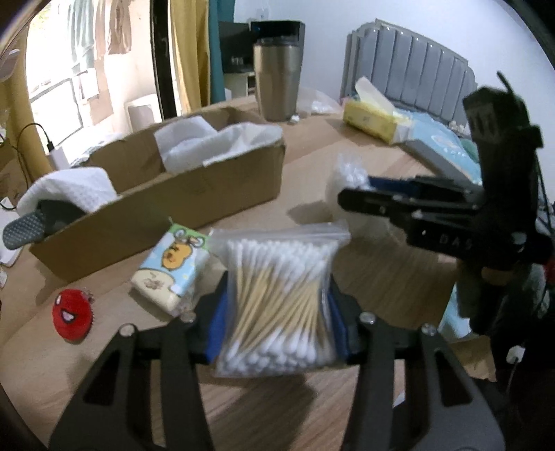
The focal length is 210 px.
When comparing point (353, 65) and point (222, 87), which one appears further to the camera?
point (353, 65)

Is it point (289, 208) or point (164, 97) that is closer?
point (289, 208)

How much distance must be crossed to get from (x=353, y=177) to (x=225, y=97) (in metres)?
1.19

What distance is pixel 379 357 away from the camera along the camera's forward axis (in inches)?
2.07

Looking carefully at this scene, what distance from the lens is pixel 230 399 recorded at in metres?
0.10

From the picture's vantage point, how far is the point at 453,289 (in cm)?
14.5

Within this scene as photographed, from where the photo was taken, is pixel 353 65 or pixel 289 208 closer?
pixel 289 208

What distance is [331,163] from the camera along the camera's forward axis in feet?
0.90

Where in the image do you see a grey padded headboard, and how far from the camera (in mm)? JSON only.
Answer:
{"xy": [409, 66], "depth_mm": 1284}

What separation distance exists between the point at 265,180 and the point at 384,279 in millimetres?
137

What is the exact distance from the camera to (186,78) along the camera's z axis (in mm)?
713

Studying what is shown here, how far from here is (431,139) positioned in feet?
3.50

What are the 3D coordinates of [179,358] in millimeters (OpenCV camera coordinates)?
(-31, 43, 53)

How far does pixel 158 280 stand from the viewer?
12.7 centimetres

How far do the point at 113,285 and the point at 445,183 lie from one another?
315 millimetres

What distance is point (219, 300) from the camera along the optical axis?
8.8 centimetres

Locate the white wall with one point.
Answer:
[319, 20]

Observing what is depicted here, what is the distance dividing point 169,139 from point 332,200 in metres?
0.19

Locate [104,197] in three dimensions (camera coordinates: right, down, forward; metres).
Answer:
(-0.127, -0.020, 0.119)
